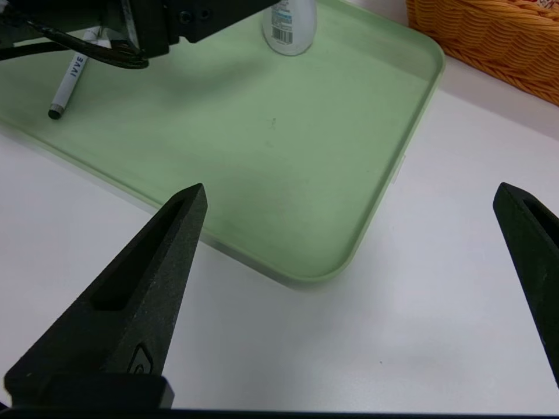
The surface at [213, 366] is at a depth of 243 mm.
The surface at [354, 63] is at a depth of 346 mm.
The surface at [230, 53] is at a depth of 350 mm.
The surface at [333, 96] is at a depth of 330 mm.
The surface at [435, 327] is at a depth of 249 mm.
